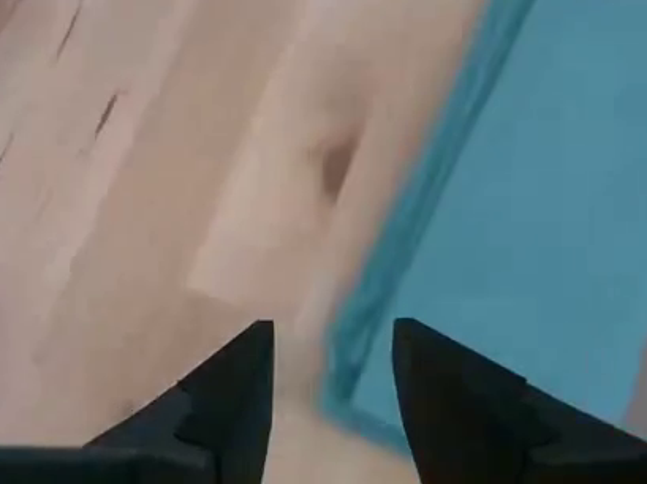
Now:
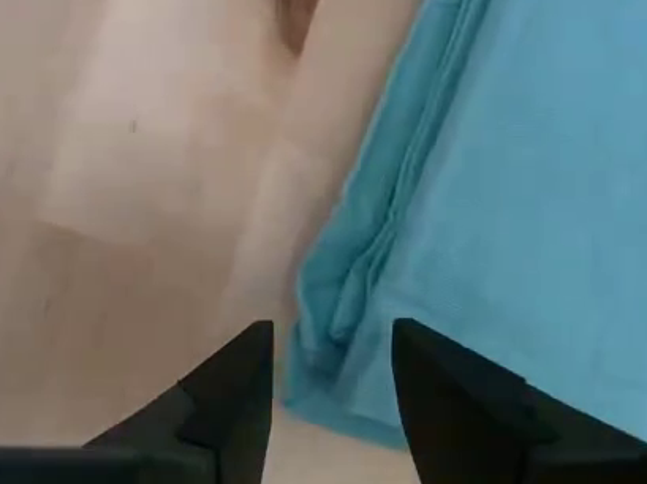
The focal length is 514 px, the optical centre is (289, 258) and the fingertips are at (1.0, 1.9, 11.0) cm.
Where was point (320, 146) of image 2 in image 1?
[348, 253]
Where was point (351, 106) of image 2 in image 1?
[369, 228]
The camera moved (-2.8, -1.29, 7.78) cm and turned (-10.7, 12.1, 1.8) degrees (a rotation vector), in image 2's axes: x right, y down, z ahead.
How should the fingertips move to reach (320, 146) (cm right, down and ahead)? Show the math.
Same point in image 1: (348, 253)
Lens distortion: small
With the camera's turn undone = (348, 253) rotated by (10.7, -12.1, -1.8) degrees = (237, 155)
Parallax in x = 237 - 320 = -83 px
Pixels from centre = 237 - 289 = -52 px
Depth = (focal length × move right - pixels from centre × move ahead) / parallax = (514 × (-2.8) - (-52) × 7.78) / (-83) = (-1439.2 - (-404.56)) / (-83) = -1034.64 / (-83) = 12.5 cm
Right of the camera = (x - centre x) × depth / focal length = (320 - 289) × 12.5 / 514 = 0.8 cm
Down from the camera = (y - centre y) × depth / focal length = (146 - 258) × 12.5 / 514 = -2.7 cm
Offset = (right, down, depth) - fingertips = (0.8, -2.7, 12.5) - (1.0, 1.9, 11.0) = (-0.2, -4.6, 1.5) cm
Between the fingers? no
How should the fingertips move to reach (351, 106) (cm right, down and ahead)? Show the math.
Same point in image 1: (369, 228)
Lens distortion: small
With the camera's turn undone = (369, 228) rotated by (10.7, -12.1, -1.8) degrees = (258, 129)
Parallax in x = 258 - 351 = -93 px
Pixels from centre = 258 - 289 = -31 px
Depth = (focal length × move right - pixels from centre × move ahead) / parallax = (514 × (-2.8) - (-31) × 7.78) / (-93) = (-1439.2 - (-241.18)) / (-93) = -1198.02 / (-93) = 12.9 cm
Right of the camera = (x - centre x) × depth / focal length = (351 - 289) × 12.9 / 514 = 1.6 cm
Down from the camera = (y - centre y) × depth / focal length = (106 - 258) × 12.9 / 514 = -3.8 cm
Offset = (right, down, depth) - fingertips = (1.6, -3.8, 12.9) - (1.0, 1.9, 11.0) = (0.6, -5.7, 1.9) cm
Between the fingers? no
